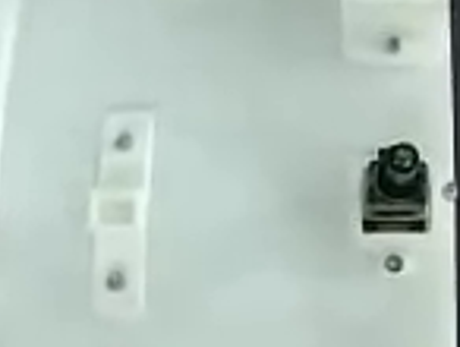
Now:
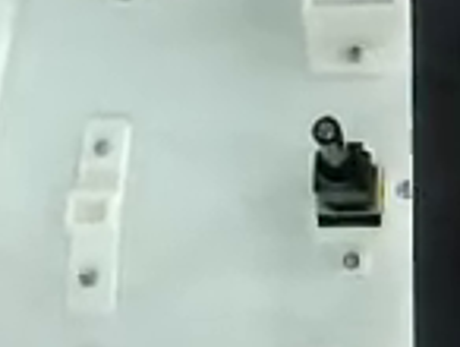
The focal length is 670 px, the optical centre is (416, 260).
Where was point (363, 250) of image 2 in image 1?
[406, 253]
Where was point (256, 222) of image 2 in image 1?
[292, 223]
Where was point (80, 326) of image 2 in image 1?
[108, 332]
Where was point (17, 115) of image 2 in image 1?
[29, 106]
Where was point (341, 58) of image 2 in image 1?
[378, 49]
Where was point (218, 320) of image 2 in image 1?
[255, 324]
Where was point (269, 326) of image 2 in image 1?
[308, 330]
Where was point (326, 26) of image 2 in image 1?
[364, 16]
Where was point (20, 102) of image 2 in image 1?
[32, 93]
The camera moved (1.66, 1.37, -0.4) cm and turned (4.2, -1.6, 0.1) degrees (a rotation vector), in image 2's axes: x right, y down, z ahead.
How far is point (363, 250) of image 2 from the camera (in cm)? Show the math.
In image 1: (406, 253)
Lens distortion: small
Corrected for the turn = (406, 253) rotated by (-4.2, 1.6, -0.1) degrees = (425, 302)
Parallax in x = 425 - 363 = 62 px
Pixels from centre = 425 - 416 = 9 px
Depth = (focal length × move right - pixels from centre × move ahead) / parallax = (670 × 1.66 - 9 × (-0.4)) / 62 = (1112.2 - (-3.6)) / 62 = 1115.8 / 62 = 18.0 cm
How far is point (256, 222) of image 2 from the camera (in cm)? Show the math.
In image 1: (292, 223)
Lens distortion: small
Corrected for the turn = (292, 223) rotated by (-4.2, 1.6, -0.1) degrees = (311, 272)
Parallax in x = 311 - 256 = 55 px
Pixels from centre = 311 - 416 = -105 px
Depth = (focal length × move right - pixels from centre × move ahead) / parallax = (670 × 1.66 - (-105) × (-0.4)) / 55 = (1112.2 - 42) / 55 = 1070.2 / 55 = 19.5 cm
